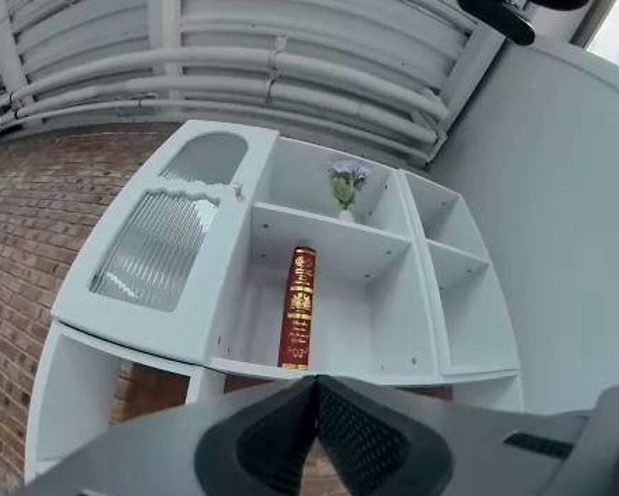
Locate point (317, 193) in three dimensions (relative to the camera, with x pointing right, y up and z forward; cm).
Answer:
(2.8, 19.6, 75.8)

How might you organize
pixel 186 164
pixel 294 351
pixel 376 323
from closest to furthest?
pixel 294 351
pixel 186 164
pixel 376 323

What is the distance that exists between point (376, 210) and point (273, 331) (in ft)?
1.757

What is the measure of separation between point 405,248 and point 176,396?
0.705 metres

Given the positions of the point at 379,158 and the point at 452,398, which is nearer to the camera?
the point at 452,398

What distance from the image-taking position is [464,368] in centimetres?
31.5

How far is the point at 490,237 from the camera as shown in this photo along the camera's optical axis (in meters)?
0.840

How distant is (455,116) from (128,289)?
67.49 inches

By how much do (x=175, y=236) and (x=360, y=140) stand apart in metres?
1.254

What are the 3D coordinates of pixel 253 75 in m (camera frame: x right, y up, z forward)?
(-0.316, 0.996, 1.037)

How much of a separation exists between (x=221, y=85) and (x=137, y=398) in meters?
1.397

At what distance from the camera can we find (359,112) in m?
1.040

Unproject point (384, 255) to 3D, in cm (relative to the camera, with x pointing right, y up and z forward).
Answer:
(19.7, -1.8, 53.8)

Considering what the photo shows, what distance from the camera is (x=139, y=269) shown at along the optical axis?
11.74 inches

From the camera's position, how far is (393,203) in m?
0.626

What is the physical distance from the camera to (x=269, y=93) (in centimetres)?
100.4

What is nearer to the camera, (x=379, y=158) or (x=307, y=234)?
(x=307, y=234)

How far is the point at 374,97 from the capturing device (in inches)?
44.92

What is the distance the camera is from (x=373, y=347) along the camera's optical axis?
54.6 cm

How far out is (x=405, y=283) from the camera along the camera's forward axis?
0.476 meters

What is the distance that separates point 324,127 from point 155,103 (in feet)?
3.443

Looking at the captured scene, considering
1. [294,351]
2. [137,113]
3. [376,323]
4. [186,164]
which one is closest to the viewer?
[294,351]

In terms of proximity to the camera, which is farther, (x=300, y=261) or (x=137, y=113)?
(x=137, y=113)
